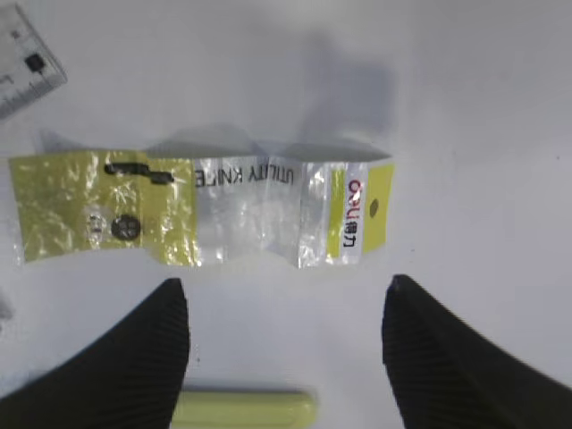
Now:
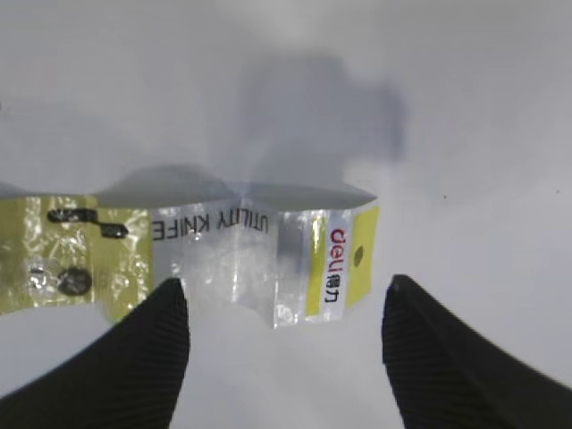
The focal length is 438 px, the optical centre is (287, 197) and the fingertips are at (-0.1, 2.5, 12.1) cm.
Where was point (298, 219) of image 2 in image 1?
[320, 171]
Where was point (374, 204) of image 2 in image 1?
[389, 161]
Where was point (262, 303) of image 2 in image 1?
[288, 249]
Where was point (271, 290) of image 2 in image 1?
[295, 236]
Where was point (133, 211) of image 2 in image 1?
[178, 160]
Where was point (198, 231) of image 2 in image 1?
[233, 181]
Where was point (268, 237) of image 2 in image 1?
[293, 188]
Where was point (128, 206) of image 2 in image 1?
[173, 157]
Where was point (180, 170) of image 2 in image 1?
[217, 128]
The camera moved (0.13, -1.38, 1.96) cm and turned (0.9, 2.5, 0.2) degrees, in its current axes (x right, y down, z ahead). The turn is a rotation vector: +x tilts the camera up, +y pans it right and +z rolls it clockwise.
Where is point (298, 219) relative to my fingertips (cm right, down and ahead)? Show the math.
Same point in image 1: (320, 171)
Lens distortion: small
With the camera's turn undone = (320, 171) rotated by (-0.9, -2.5, -0.2) degrees = (301, 178)
Disparity in y = 178 - 219 = -41 px
Pixels from centre = 178 - 197 = -19 px
Depth = (focal length · move down - pixels from centre · move ahead) / disparity = (438 · (-1.38) - (-19) · 1.96) / (-41) = (-604.44 - (-37.24)) / (-41) = -567.2 / (-41) = 13.8 cm
Right of the camera = (x - centre x) · depth / focal length = (298 - 287) · 13.8 / 438 = 0.3 cm
Down from the camera = (y - centre y) · depth / focal length = (219 - 197) · 13.8 / 438 = 0.7 cm
Offset = (right, down, depth) - fingertips = (0.3, 0.7, 13.8) - (-0.1, 2.5, 12.1) = (0.4, -1.8, 1.7) cm
Would the fingertips close on that exact spot? no
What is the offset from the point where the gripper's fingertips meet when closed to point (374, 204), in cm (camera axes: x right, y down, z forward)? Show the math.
Same point in image 1: (389, 161)
Lens distortion: small
With the camera's turn undone = (389, 161) rotated by (-0.9, -2.5, -0.2) degrees = (369, 168)
Disparity in y = 168 - 204 = -36 px
Pixels from centre = 168 - 197 = -29 px
Depth = (focal length · move down - pixels from centre · move ahead) / disparity = (438 · (-1.38) - (-29) · 1.96) / (-36) = (-604.44 - (-56.84)) / (-36) = -547.6 / (-36) = 15.2 cm
Right of the camera = (x - centre x) · depth / focal length = (374 - 287) · 15.2 / 438 = 3.0 cm
Down from the camera = (y - centre y) · depth / focal length = (204 - 197) · 15.2 / 438 = 0.2 cm
Offset = (right, down, depth) - fingertips = (3.0, 0.2, 15.2) - (-0.1, 2.5, 12.1) = (3.1, -2.3, 3.1) cm
Would the fingertips close on that exact spot? no
